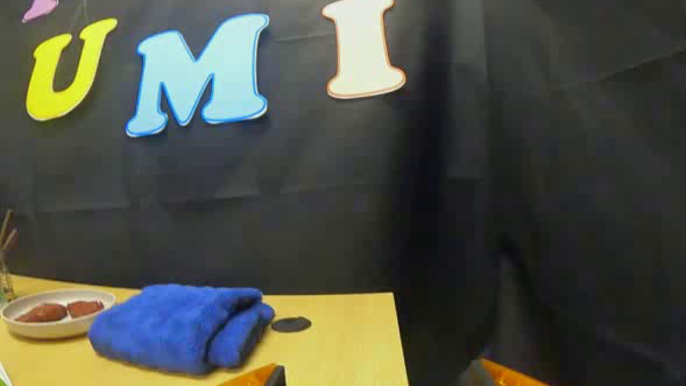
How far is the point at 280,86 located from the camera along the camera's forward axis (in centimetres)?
61.4

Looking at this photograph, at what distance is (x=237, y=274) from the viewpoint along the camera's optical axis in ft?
2.073

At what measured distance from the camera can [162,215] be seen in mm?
641

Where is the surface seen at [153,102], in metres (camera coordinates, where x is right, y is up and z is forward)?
(-0.363, 0.198, 0.625)

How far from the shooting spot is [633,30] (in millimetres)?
371

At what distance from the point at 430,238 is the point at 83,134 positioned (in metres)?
0.745

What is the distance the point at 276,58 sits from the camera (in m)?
0.612

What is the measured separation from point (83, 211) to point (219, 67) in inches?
17.47

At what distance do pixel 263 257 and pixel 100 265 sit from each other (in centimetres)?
37.5

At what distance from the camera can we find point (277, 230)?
0.626 m

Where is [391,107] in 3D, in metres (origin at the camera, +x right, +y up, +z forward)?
(0.078, 0.161, 0.602)

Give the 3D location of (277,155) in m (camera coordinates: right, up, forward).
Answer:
(-0.110, 0.072, 0.622)

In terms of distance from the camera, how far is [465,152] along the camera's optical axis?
23.57 inches

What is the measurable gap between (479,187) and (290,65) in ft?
1.315

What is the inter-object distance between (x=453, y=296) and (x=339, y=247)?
22.3 centimetres

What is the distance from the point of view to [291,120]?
2.022 feet

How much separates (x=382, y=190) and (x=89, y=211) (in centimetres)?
60.3

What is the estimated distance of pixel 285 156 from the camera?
621 mm
